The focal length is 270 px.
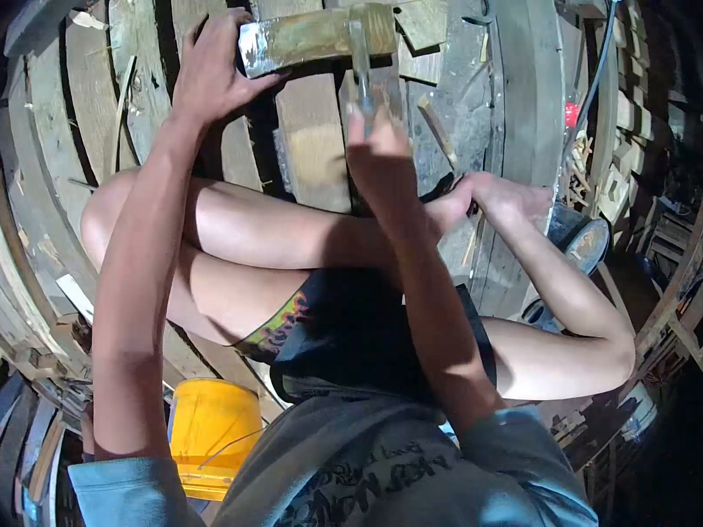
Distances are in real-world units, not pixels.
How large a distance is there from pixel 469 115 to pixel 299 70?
359 mm

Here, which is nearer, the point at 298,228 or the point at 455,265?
the point at 298,228

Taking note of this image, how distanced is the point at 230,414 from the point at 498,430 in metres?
0.49

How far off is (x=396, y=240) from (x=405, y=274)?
0.137ft

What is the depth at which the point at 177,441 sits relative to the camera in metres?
0.37

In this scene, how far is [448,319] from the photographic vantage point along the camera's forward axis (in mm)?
283

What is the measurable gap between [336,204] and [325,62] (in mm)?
195

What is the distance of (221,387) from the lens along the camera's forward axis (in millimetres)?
493

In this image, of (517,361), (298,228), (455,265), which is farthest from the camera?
(455,265)

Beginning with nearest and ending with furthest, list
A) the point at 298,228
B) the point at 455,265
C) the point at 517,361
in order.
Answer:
the point at 298,228, the point at 517,361, the point at 455,265

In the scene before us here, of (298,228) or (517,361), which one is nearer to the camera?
(298,228)

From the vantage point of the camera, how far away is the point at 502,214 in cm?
40.0

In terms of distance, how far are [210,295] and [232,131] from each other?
191mm

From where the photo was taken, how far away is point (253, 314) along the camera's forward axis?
29.8 cm

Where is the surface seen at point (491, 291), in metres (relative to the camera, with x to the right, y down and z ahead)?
(0.411, 0.081, 0.714)

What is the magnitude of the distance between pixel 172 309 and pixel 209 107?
0.676ft

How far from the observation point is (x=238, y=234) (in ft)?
0.87

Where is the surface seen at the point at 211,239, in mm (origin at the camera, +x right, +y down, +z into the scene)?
(-145, -26, 255)

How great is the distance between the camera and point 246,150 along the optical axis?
0.29m

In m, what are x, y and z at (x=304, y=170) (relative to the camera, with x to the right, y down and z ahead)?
(-0.060, -0.120, 0.329)

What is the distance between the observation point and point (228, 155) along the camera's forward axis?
11.23 inches

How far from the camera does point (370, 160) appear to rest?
0.850 ft
